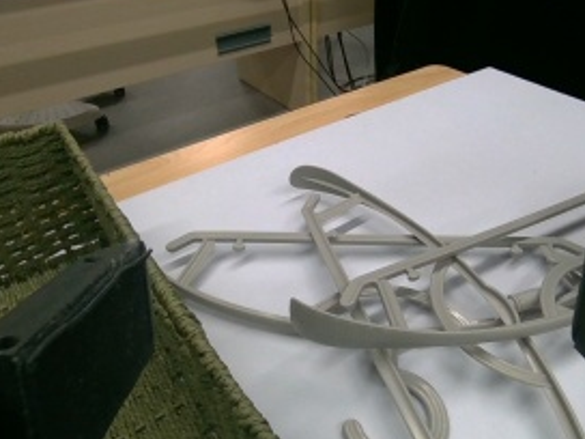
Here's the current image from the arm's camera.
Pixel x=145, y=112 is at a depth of 79.0 inches.
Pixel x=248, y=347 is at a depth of 12.8 inches.
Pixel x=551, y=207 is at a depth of 16.3 inches.
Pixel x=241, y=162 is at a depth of 20.4 inches.
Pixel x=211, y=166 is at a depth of 21.7 inches.
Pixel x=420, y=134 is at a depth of 21.9 inches.
